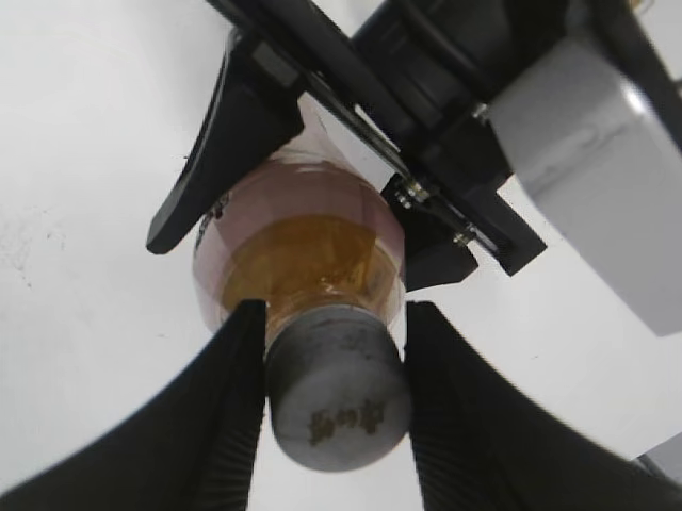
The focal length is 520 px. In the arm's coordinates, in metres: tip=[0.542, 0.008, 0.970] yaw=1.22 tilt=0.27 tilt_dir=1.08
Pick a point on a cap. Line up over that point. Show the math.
Cap: at (340, 402)
Spot straight below the gripper: (338, 345)
Offset right in the picture: about -0.008 m
Offset up in the picture: about 0.009 m, ignoring height (the point only appears below the landing spot because of the viewpoint)
Picture right, in the arm's axes = (cos(yaw), sin(yaw)) = (cos(1.22), sin(1.22)) = (0.344, 0.939)
Picture up, in the arm's axes = (-sin(yaw), cos(yaw)) = (-0.939, 0.344)
Move = offset right * picture right + offset up * picture up = -0.008 * (0.344, 0.939) + 0.009 * (-0.939, 0.344) = (-0.011, -0.004) m
Target = tip + move = (0.542, 0.008) + (-0.011, -0.004) = (0.531, 0.004) m
Length of the move = sqrt((-0.011)^2 + (-0.004)^2) = 0.012 m
Lined up already (within 0.02 m)? 0.012 < 0.02, so yes
